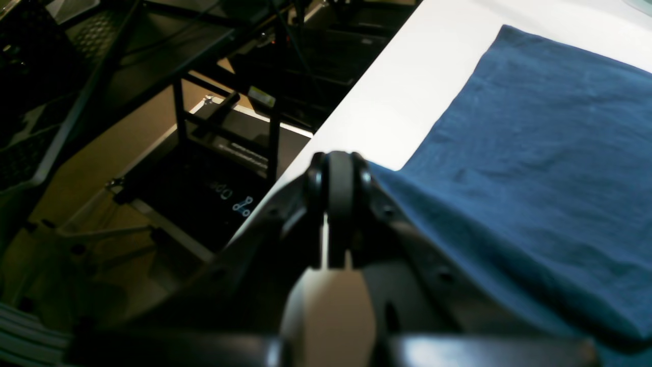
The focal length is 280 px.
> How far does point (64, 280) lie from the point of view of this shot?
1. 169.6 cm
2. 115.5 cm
2.
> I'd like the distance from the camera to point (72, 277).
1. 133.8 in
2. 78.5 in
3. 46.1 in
3.
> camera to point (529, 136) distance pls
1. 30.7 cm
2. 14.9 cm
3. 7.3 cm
1.
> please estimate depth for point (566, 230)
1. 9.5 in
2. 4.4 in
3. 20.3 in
1.
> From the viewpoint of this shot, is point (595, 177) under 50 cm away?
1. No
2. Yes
2.
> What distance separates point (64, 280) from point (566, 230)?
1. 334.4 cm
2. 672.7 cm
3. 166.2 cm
3.
